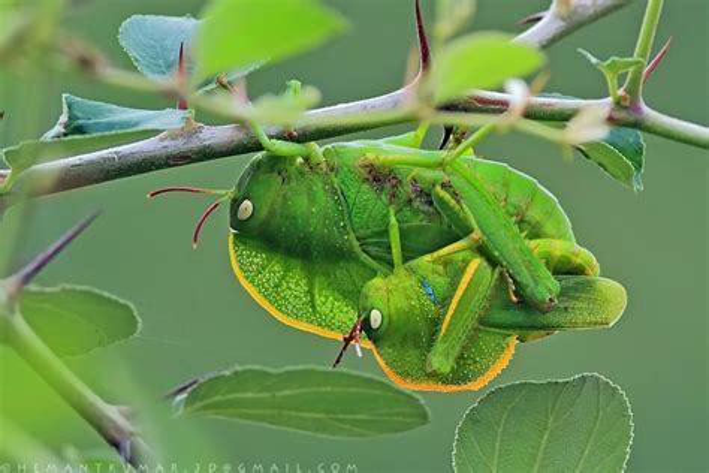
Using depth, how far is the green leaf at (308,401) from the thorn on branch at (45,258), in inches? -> They're about 1.5 in apart.
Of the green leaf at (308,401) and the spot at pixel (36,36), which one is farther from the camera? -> That's the green leaf at (308,401).
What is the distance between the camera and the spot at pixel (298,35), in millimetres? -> Its depth is about 228 mm.
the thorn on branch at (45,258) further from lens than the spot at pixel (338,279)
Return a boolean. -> false
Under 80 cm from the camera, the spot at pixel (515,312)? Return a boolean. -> true
